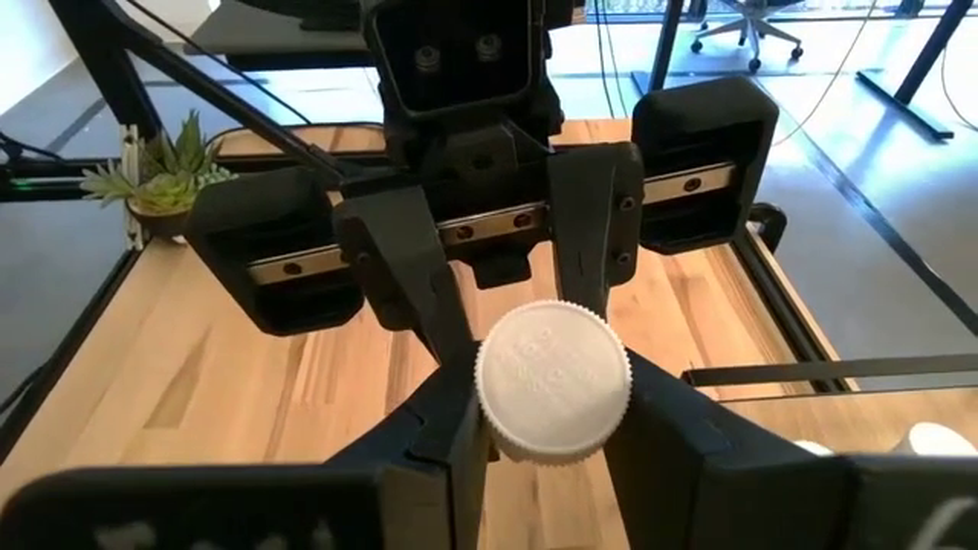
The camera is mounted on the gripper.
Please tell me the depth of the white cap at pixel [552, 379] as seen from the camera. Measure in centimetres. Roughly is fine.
Approximately 8cm
